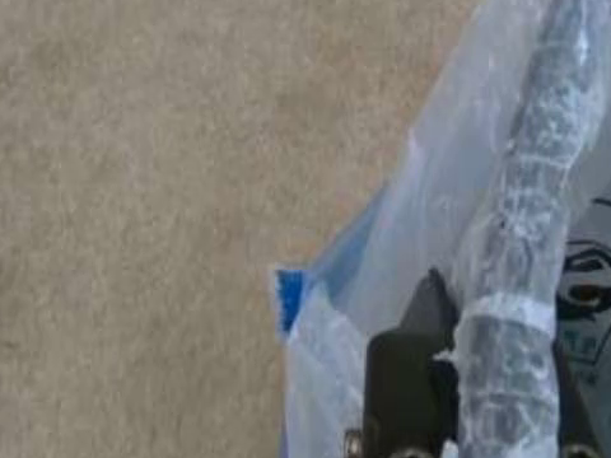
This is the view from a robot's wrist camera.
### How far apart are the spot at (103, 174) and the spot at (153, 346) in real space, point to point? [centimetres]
Best guess: 10.5 centimetres.

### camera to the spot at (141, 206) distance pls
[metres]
Its depth is about 0.436 metres.

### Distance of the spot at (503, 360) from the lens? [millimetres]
Looks like 101 millimetres.

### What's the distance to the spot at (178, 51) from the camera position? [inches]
I'd say 19.4 inches.

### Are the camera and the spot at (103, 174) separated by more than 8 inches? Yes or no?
yes

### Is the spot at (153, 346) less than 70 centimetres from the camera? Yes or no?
yes

